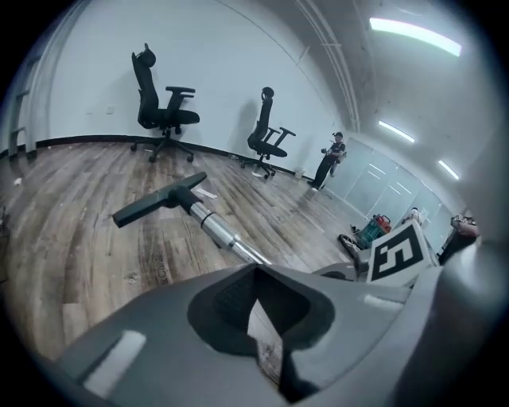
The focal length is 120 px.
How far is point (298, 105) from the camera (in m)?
2.071
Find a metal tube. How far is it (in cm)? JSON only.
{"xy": [234, 239], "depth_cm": 17.1}
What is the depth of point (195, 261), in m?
0.392
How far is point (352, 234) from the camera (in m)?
1.364
